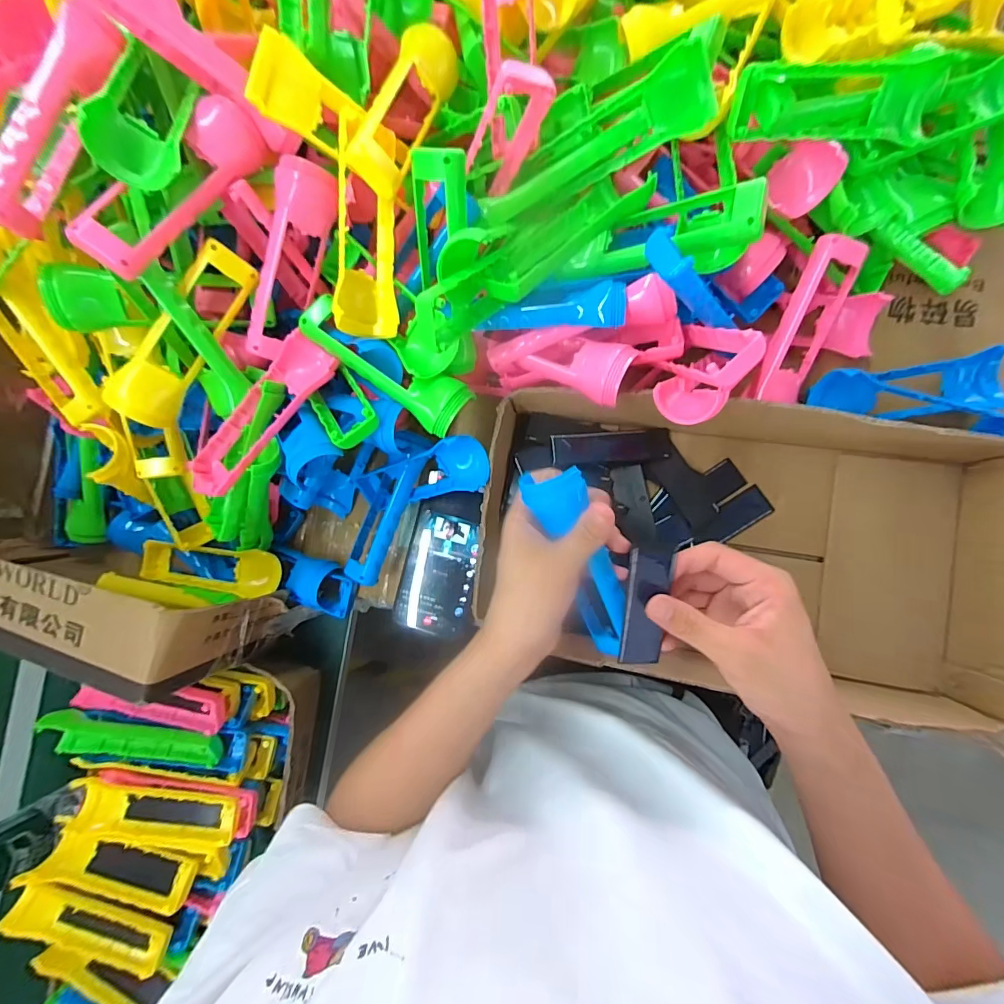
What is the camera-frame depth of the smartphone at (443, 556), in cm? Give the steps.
Opposite edges: (450, 492), (433, 638)
Actual size across the line of sight ≈ 14.7 cm
Size in the image = √((450 − 433)² + (638 − 492)²) = 147 px
Focal length ≈ 460 px
Depth = focal length × actual size ÷ size in the image = 460 × 14.7 ÷ 147 = 46.0 cm
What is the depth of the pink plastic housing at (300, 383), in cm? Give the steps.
Opposite edges: (319, 346), (192, 486)
Actual size across the line of sight ≈ 16.3 cm
Size in the image = √((319 − 192)² + (486 − 346)²) = 189 px
Depth = focal length × actual size ÷ size in the image = 460 × 16.3 ÷ 189 = 39.7 cm
